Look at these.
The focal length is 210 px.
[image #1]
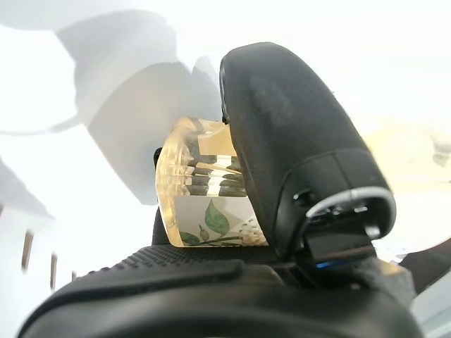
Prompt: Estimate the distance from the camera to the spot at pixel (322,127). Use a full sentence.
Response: Looking through the camera, the spot at pixel (322,127) is about 5.2 centimetres away.

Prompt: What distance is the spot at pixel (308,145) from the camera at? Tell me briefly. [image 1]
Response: The depth of the spot at pixel (308,145) is 5.0 centimetres.

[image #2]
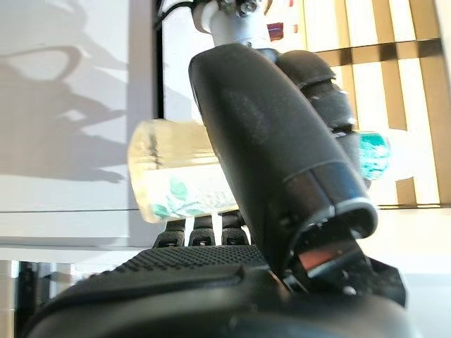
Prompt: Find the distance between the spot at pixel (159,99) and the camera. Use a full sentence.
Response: The image puts the spot at pixel (159,99) at a depth of 31.7 centimetres.

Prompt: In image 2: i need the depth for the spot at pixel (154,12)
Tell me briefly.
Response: The depth of the spot at pixel (154,12) is 32.9 centimetres.

